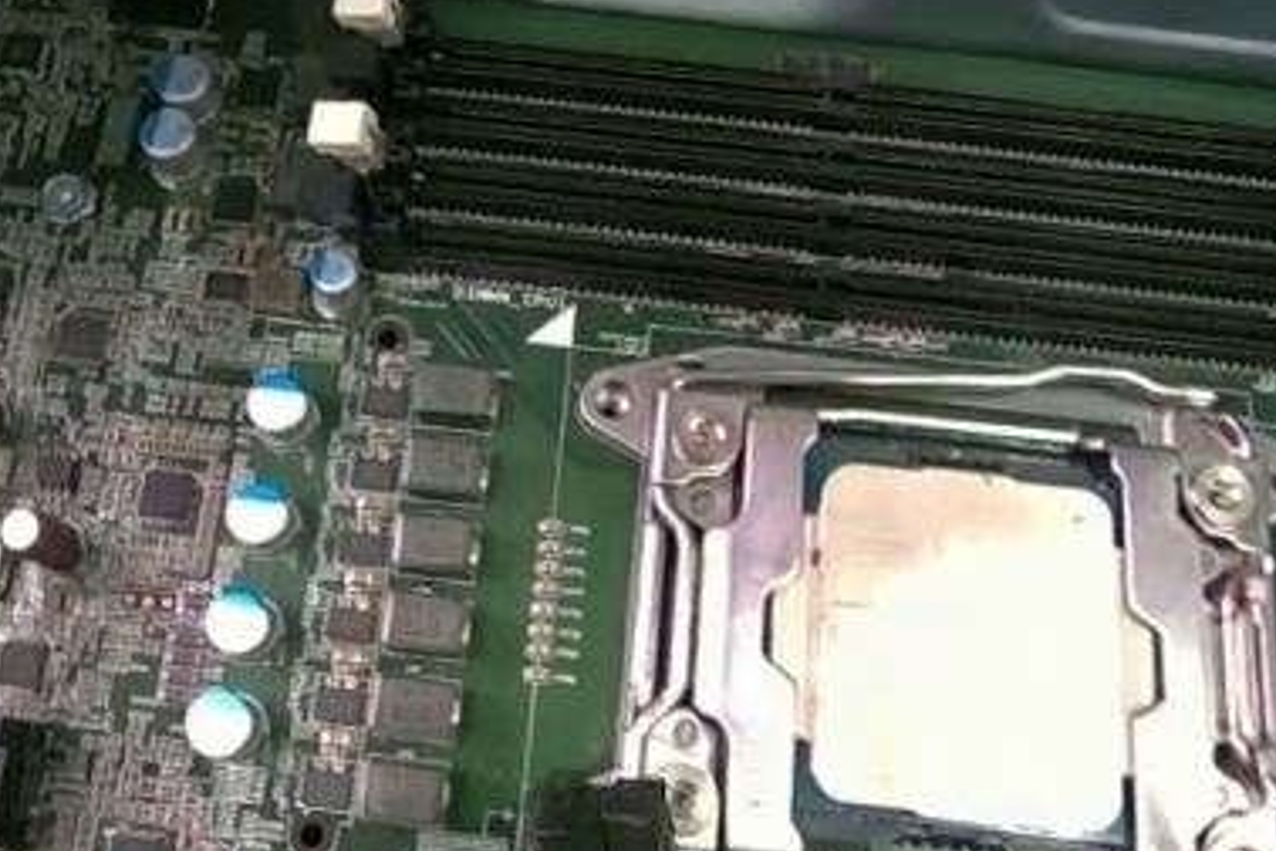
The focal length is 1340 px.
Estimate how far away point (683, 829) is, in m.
0.16
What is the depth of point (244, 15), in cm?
21.0
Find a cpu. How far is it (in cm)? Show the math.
Position in the image: (957, 653)
Opposite edges: (772, 619), (1136, 671)
Apparent span = √((1136 - 772)² + (671 - 619)²) = 368 px
Real span ≈ 4.7 cm
Distance = focal length · real span / apparent span = 1340 · 4.7 / 368 = 17.1 cm
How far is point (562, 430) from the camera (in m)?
0.19
